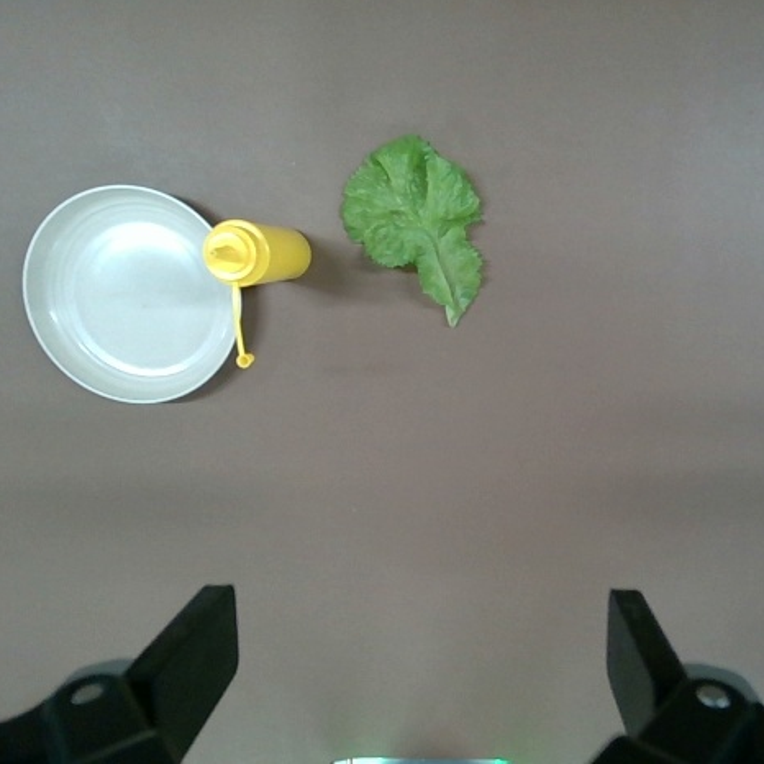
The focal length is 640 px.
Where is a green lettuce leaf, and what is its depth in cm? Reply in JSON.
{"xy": [409, 205], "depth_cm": 57.6}
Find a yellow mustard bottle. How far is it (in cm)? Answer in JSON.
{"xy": [245, 254], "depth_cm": 45.1}
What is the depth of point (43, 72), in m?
0.571
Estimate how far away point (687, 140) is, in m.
0.572
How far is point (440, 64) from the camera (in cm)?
56.3
